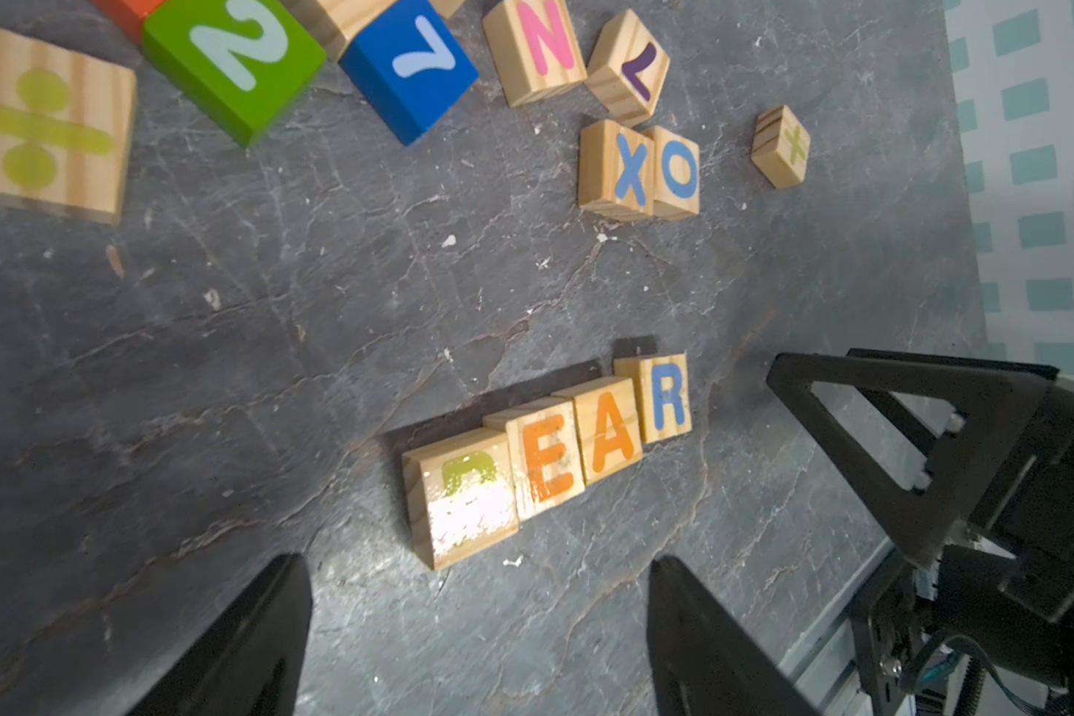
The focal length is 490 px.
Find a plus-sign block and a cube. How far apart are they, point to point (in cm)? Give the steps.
Plus-sign block: pixel (783, 139), depth: about 25.9 cm
Cube: pixel (29, 117), depth: about 9.7 cm
Offset in the image plane: about 25.5 cm
Depth offset = 25.9 - 9.7 = 16.2 cm
Straight-line distance = sqrt(offset in the image plane^2 + depth offset^2) = sqrt(25.5^2 + 16.2^2) = 30.2 cm
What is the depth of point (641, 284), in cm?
21.3
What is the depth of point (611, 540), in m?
0.194
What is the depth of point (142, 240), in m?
0.117
